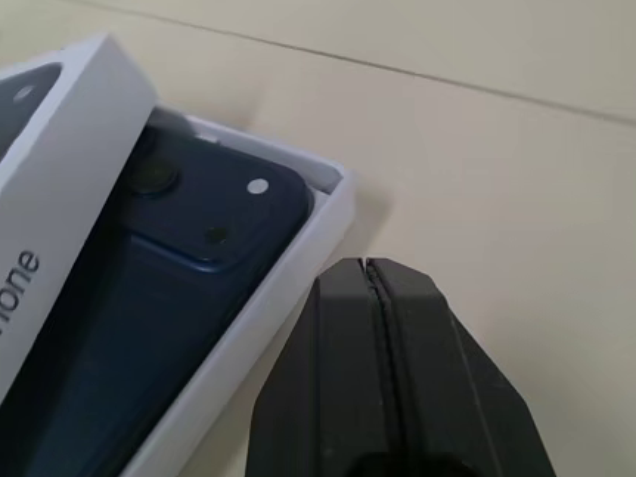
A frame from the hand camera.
What's the camera depth reading for the phone near <166, 284>, in mm?
147 millimeters

What's the camera depth reading for the white box near <235, 334>, in mm?
141 millimeters

What's the camera depth reading for the spot at <202, 427>, in mm?
144 millimeters

What's the camera depth reading for the spot at <270, 396>, in mm?
66 millimeters

What's the camera depth reading for the spot at <151, 133>, in mm?
182 millimeters

What's the camera depth reading for the spot at <425, 403>, in mm?
61 millimeters

which is deeper the spot at <183, 408> or the spot at <433, 405>
the spot at <183, 408>

What is the Euclidean distance between the white box near <235, 334> and the phone near <166, 284>, in mm?
22 millimeters

